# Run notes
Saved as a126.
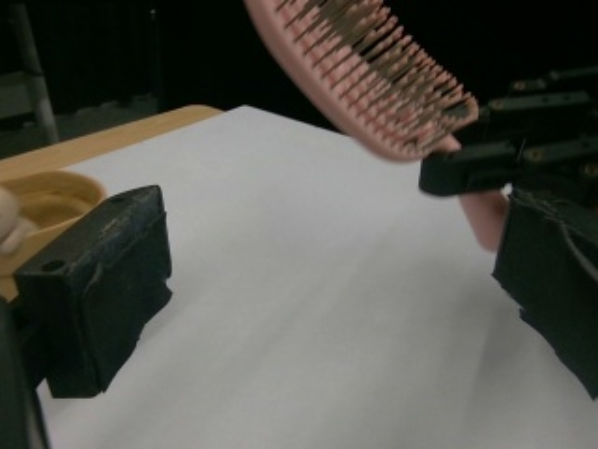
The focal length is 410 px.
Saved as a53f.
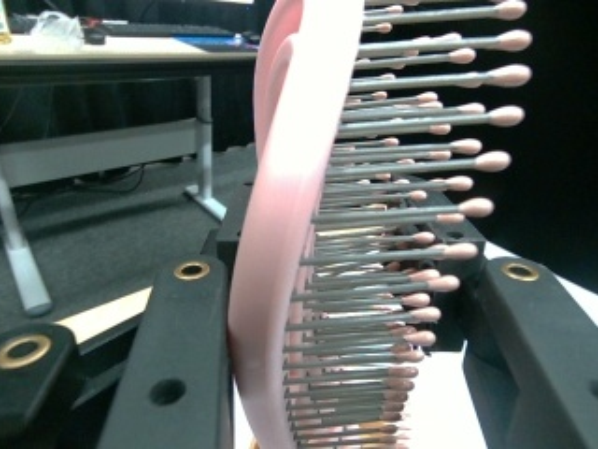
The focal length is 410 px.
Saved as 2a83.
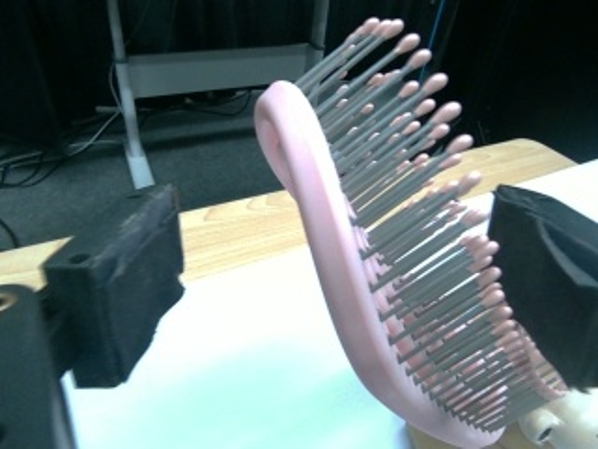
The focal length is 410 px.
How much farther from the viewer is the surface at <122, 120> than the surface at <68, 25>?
51.3cm
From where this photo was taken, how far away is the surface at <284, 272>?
29.8cm
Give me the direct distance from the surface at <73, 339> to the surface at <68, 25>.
165.2cm
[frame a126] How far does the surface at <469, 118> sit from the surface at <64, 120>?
241.6cm
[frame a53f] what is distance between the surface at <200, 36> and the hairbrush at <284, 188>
149.8cm
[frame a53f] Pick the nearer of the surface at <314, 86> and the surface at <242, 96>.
the surface at <314, 86>
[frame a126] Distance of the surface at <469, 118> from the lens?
17.7cm
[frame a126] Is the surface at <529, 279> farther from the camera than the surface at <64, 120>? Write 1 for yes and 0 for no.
0
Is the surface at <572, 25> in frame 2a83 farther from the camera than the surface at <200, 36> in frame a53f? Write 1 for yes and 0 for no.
0
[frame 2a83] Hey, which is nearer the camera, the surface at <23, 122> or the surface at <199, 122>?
the surface at <23, 122>
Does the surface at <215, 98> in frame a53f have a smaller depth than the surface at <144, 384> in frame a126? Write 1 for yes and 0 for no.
0
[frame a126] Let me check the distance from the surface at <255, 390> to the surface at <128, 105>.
252.9cm
